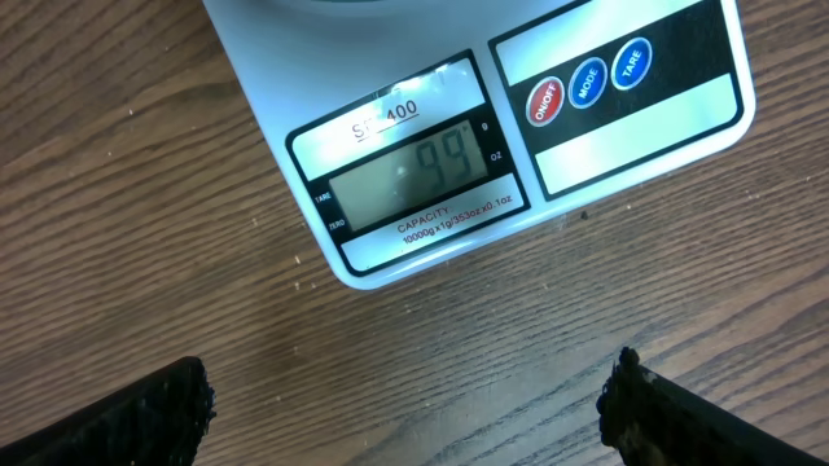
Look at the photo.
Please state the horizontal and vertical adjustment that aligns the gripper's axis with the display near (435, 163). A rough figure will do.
Right: 1 cm; up: 3 cm.
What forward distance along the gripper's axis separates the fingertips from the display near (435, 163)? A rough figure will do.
7 cm.
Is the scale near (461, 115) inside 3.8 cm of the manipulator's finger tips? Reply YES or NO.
NO.
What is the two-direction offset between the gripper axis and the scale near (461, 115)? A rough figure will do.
Right: 2 cm; up: 5 cm.
